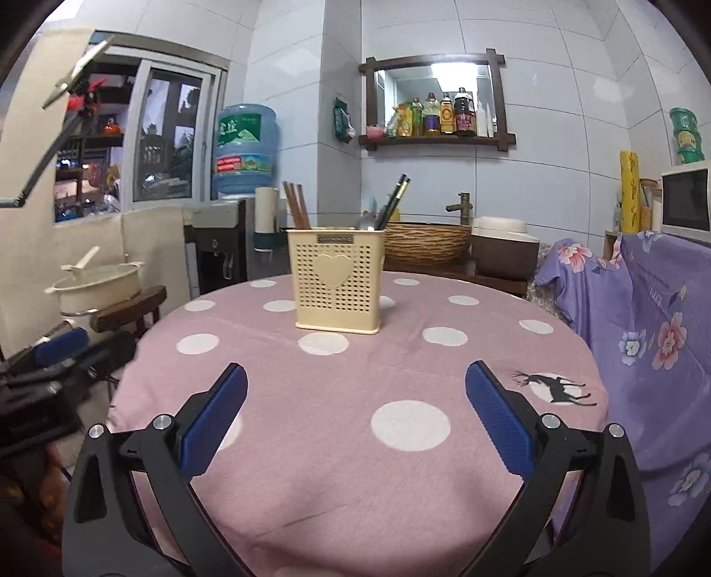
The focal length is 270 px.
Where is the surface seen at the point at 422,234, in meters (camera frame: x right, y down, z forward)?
(0.218, -0.173, 0.875)

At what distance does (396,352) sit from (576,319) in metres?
0.627

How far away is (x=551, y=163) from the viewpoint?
927 millimetres

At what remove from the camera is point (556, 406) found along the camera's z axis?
0.211 meters

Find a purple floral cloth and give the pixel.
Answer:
(645, 320)

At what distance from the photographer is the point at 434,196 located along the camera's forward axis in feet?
4.017

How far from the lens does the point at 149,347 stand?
32.2 centimetres

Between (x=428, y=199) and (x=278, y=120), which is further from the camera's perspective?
(x=428, y=199)

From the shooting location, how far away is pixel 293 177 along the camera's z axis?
1.075 meters

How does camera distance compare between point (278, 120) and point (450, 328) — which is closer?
point (450, 328)

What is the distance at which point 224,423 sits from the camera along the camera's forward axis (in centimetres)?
8.1

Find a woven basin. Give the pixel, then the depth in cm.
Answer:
(427, 242), 88.2 cm

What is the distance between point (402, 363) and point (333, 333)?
127mm

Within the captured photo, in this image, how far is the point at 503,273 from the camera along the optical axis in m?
0.747

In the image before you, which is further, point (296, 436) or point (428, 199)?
point (428, 199)

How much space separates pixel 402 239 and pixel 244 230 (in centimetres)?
56.6

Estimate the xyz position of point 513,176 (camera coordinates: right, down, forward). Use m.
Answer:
(0.719, -0.505, 1.032)

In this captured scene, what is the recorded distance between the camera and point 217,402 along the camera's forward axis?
0.081 m

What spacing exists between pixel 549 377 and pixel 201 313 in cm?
58.3
